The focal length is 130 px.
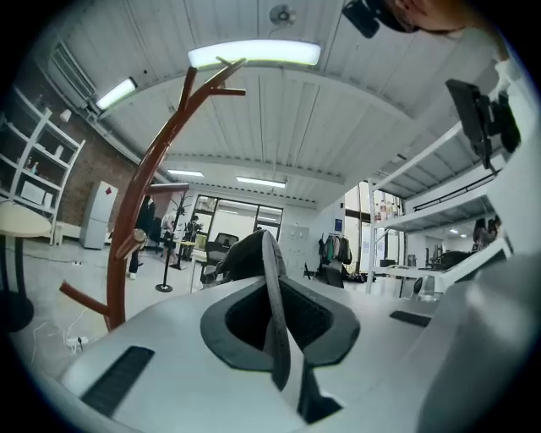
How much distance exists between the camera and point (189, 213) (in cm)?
388.5

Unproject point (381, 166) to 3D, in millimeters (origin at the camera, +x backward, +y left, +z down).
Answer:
(-1640, -1807, -825)

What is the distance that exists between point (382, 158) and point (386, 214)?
52.68 inches

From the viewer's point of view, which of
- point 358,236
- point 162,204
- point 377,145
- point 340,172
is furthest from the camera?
point 358,236

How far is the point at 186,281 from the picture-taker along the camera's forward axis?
2.079m

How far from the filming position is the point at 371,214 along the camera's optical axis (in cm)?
109.3

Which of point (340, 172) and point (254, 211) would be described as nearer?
point (340, 172)

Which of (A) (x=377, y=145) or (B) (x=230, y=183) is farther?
(B) (x=230, y=183)

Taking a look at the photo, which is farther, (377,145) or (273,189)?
(273,189)

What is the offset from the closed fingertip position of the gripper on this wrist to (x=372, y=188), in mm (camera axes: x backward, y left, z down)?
(-1020, -1052, -349)

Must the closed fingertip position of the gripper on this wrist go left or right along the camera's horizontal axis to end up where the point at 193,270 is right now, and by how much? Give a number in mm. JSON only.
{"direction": "left", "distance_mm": 1171}

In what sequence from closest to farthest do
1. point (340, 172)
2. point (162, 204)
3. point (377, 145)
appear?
point (377, 145), point (340, 172), point (162, 204)

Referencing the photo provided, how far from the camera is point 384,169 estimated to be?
140.18 inches

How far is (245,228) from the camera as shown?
4231mm

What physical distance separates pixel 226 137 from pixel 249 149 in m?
0.485

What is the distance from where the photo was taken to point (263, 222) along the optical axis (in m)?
4.259

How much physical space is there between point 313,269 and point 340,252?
97.8cm

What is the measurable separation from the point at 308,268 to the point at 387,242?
3.529 meters

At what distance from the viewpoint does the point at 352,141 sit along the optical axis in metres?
1.630

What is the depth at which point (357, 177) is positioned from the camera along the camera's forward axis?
223.0 cm

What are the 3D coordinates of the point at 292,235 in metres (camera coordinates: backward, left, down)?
(-3.658, -0.607, 0.570)

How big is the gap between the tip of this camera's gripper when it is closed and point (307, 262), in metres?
3.995

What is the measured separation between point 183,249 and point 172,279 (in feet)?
4.705

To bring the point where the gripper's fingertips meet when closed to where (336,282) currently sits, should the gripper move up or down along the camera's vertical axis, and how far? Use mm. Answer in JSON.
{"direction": "down", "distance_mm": 612}

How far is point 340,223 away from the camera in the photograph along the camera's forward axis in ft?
13.425

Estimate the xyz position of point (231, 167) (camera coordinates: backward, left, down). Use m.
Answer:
(-2.699, 0.923, -1.109)

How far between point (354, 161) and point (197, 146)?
321.1 centimetres
